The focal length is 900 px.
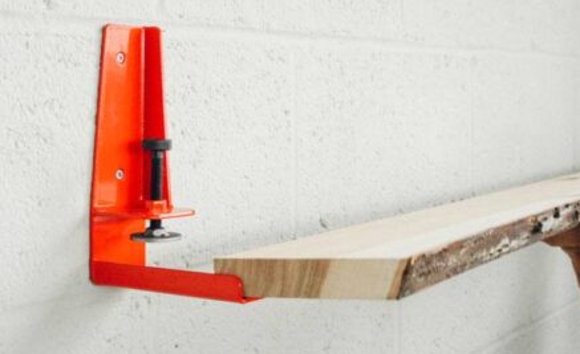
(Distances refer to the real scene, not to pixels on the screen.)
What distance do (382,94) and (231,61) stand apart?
29 centimetres

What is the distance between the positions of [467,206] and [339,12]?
271 millimetres

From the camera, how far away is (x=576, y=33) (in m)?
1.61

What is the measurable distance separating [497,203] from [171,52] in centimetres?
43

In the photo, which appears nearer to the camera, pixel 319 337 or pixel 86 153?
pixel 86 153

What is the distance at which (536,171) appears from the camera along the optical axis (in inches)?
58.8

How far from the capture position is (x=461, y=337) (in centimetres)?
132

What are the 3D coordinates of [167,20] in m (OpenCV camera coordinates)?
(-0.11, -0.14, 0.82)

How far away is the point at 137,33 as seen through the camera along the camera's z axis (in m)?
0.78

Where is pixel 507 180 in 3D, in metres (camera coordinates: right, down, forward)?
(0.35, 0.01, 1.41)

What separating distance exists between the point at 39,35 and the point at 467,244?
381 mm

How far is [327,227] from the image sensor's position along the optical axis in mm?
1033

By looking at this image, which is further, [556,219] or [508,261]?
[508,261]

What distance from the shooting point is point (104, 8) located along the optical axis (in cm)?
76

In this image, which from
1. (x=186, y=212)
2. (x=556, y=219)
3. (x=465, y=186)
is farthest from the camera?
(x=465, y=186)

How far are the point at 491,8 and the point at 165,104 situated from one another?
704 mm

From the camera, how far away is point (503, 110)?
1387 millimetres

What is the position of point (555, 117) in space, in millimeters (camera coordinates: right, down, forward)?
(465, -105, 1547)

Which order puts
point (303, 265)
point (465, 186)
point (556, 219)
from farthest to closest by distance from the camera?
point (465, 186)
point (556, 219)
point (303, 265)

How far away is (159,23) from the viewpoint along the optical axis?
813 millimetres

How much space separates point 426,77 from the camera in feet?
3.95

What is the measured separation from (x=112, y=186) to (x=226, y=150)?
0.52 feet
